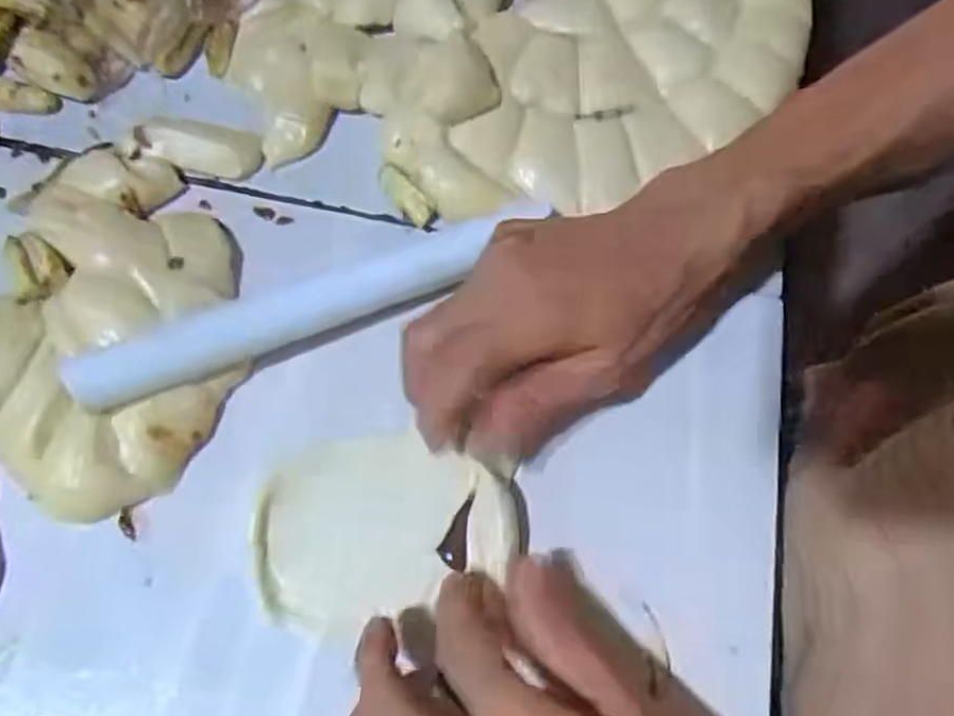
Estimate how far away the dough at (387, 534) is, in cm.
33.7
